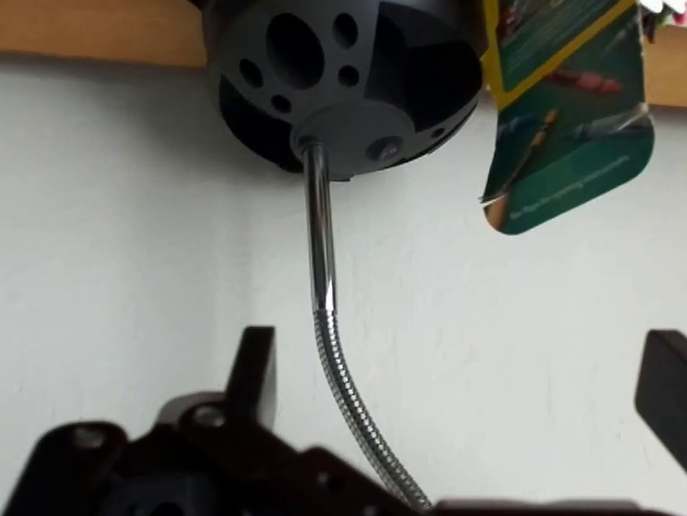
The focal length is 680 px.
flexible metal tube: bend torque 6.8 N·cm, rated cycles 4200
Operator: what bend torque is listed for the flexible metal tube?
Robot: The listed bend torque is 6.8 N·cm.
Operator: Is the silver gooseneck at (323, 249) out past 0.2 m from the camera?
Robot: yep
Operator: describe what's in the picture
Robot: A flexible silver metal tube runs from a dark rounded holder with holes in it, next to a torn green and yellow carton, with a pale surface behind and black gripper parts at the edges.
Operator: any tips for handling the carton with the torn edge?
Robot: Grip it lightly, since the thin card could bend or tear further.
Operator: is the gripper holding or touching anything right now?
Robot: Nothing, the jaws look empty
